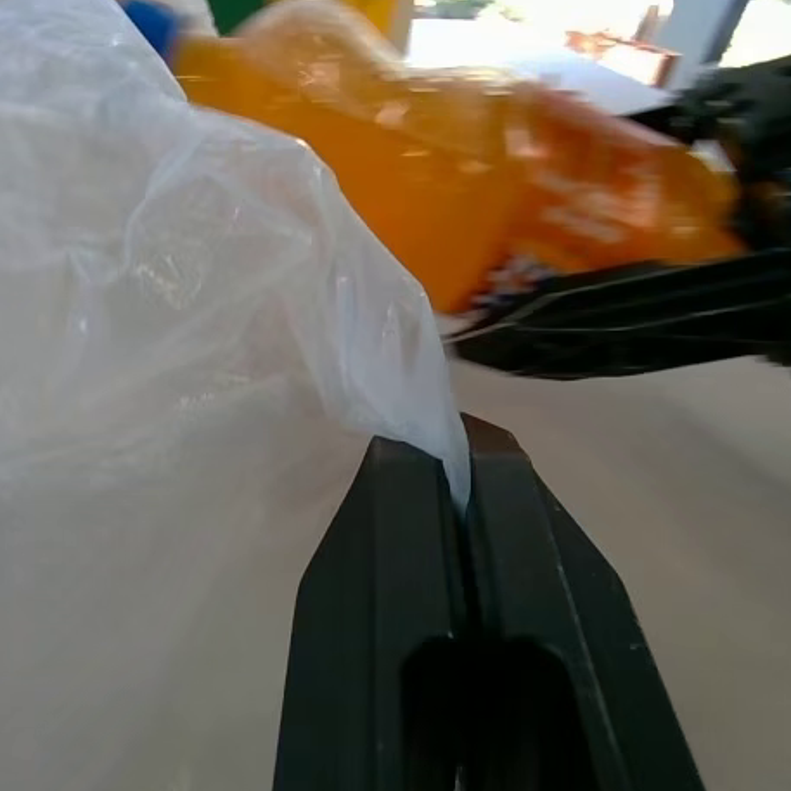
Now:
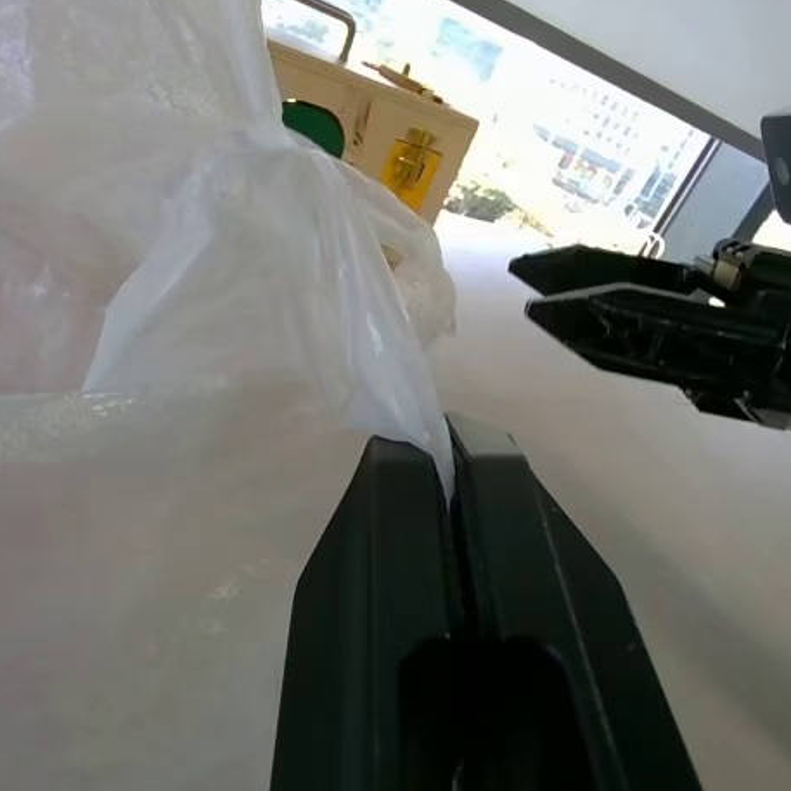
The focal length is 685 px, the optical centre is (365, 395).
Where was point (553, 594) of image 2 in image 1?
on the gripper
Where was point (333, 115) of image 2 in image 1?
out of view
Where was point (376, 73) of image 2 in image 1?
out of view
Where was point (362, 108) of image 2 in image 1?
out of view
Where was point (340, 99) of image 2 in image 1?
out of view
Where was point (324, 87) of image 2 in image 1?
out of view
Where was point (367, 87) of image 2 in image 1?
out of view
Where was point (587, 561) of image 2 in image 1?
on the gripper
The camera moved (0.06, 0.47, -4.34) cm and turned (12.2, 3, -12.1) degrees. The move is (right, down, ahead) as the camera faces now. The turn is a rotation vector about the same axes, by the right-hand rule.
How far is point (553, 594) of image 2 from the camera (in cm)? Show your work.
In image 1: it moves with the camera, so can't triangulate
Estimated depth ≈ 6.2 cm
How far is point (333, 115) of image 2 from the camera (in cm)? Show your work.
In image 1: out of view, so can't triangulate
Estimated depth ≈ 47.9 cm
